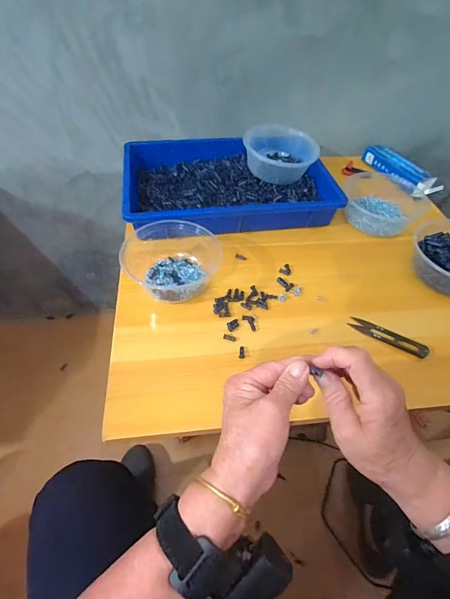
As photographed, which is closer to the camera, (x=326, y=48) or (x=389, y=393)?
(x=389, y=393)

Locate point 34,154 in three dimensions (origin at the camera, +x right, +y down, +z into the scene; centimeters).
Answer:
(-40.8, -31.2, 72.5)

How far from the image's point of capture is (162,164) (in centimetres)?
69.5

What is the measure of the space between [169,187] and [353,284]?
38.2 cm

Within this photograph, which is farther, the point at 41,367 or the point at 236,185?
the point at 41,367

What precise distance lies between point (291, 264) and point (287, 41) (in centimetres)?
42.1

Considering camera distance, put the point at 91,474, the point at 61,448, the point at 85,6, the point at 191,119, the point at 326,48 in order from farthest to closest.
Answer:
the point at 61,448 → the point at 191,119 → the point at 326,48 → the point at 85,6 → the point at 91,474

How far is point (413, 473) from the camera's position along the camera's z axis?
25.5 centimetres

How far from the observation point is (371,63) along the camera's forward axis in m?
0.627

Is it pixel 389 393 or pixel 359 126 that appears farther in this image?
pixel 359 126

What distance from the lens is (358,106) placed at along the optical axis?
69.3 cm

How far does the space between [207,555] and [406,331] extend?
0.381m

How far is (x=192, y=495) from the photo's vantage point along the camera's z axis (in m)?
0.246

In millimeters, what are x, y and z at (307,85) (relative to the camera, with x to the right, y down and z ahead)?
(163, -425, 673)

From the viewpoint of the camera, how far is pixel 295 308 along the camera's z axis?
1.594 ft

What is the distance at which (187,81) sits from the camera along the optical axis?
64.5 centimetres

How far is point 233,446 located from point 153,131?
26.03 inches

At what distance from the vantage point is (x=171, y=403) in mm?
392

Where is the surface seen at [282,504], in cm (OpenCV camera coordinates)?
(13.1, 46.7, 76.9)

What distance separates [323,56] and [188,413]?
670 mm

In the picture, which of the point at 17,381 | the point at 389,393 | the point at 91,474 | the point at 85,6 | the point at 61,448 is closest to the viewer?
the point at 389,393

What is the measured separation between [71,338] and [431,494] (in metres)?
1.071

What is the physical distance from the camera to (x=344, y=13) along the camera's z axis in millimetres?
571
